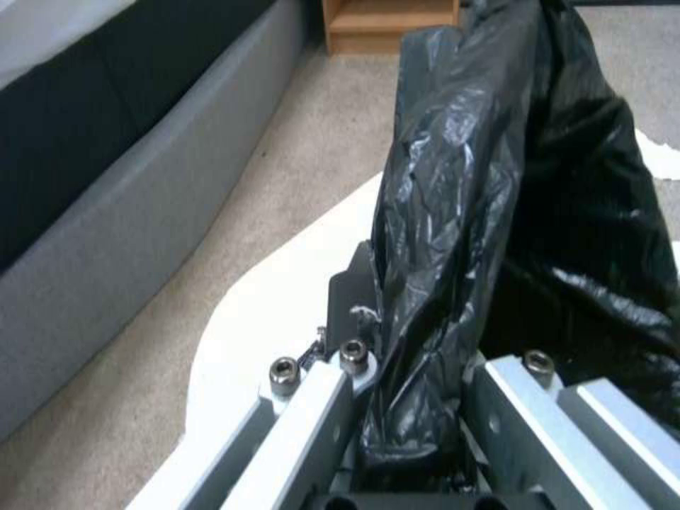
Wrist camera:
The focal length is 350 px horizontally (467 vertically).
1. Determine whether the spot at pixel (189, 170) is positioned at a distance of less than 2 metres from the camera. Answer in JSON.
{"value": true}
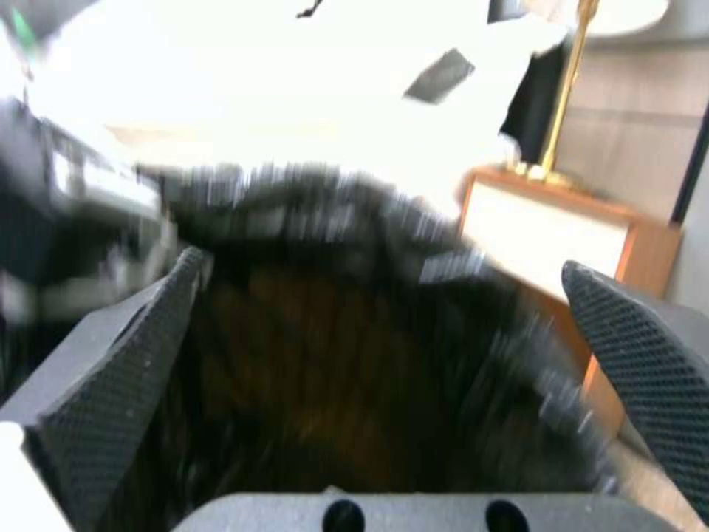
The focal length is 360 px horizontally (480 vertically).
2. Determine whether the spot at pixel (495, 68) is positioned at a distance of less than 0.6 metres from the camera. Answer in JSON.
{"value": false}
